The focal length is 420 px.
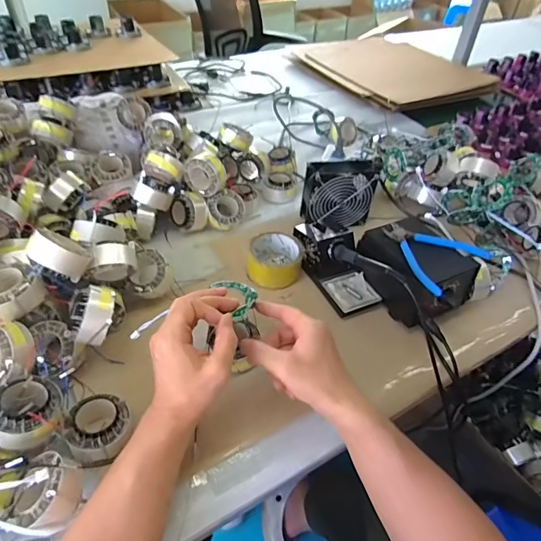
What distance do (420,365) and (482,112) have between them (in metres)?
0.84

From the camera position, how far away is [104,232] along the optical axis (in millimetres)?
563

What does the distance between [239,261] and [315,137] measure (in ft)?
1.69

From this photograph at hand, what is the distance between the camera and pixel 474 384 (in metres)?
1.05

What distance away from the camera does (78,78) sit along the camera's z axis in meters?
1.02

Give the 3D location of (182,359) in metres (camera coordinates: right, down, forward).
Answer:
(-0.084, 0.085, 0.408)

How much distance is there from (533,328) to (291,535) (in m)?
0.76

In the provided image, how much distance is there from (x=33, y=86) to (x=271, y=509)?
1173 mm

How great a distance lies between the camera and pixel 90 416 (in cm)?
49.2

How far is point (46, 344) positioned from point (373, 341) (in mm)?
437

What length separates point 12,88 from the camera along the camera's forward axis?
95.6 cm

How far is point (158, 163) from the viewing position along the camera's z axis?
0.70 metres

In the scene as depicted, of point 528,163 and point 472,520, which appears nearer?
point 472,520

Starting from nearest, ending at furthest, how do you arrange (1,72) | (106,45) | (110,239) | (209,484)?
(209,484) < (110,239) < (1,72) < (106,45)

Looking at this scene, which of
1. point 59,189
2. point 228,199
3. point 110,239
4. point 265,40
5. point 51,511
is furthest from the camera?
point 265,40

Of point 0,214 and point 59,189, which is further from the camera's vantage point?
point 59,189

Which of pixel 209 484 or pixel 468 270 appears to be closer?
pixel 209 484

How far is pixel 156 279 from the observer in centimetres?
59.1

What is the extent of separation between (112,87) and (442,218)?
849 millimetres

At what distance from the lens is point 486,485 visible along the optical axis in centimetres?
79.7

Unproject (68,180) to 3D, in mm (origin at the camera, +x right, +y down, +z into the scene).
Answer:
(-320, -143, 670)

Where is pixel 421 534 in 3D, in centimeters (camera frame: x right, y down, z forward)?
(14.5, 25.4, 41.0)

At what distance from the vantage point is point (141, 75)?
1.10 meters
